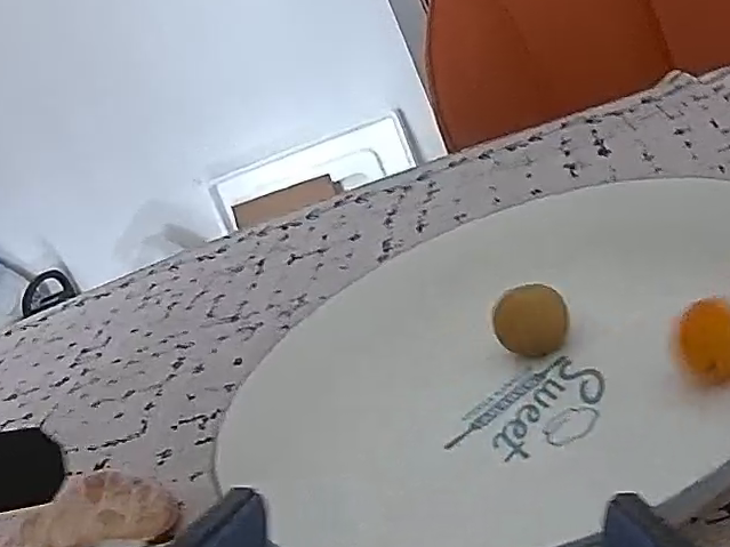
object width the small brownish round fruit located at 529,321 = 1.1 inches
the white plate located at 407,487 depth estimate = 10.6 inches
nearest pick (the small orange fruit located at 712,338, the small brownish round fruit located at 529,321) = the small orange fruit
